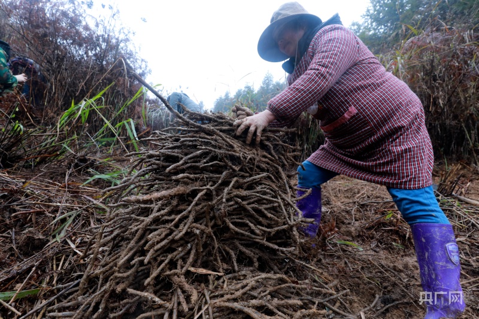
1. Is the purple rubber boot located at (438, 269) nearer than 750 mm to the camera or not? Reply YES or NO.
NO
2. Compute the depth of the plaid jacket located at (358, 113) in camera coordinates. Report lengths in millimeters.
1185 mm
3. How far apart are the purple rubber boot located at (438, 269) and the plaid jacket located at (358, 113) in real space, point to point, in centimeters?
64.6 cm
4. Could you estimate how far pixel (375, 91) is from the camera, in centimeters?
117.5 cm
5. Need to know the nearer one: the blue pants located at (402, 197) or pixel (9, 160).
The blue pants located at (402, 197)
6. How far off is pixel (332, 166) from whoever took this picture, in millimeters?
1395 mm
